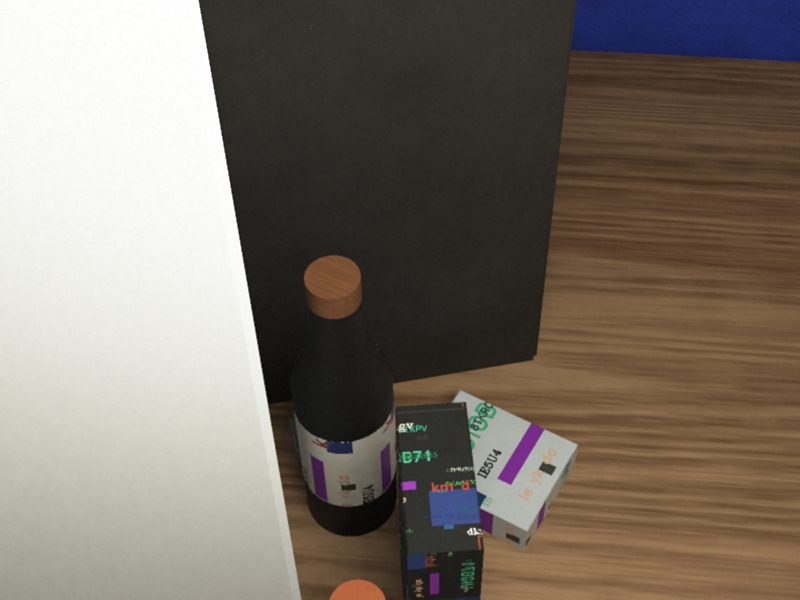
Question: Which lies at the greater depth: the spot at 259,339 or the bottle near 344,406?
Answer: the spot at 259,339

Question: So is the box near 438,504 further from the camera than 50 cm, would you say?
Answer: yes

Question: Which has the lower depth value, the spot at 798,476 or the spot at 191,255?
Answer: the spot at 191,255

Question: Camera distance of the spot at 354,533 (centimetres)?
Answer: about 84.7 cm

